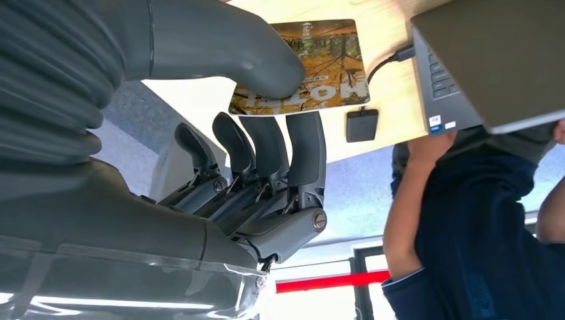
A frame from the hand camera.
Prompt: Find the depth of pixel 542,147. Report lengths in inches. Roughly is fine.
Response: roughly 26in

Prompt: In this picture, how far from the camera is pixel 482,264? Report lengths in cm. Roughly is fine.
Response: roughly 54cm

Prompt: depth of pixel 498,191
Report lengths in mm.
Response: roughly 632mm

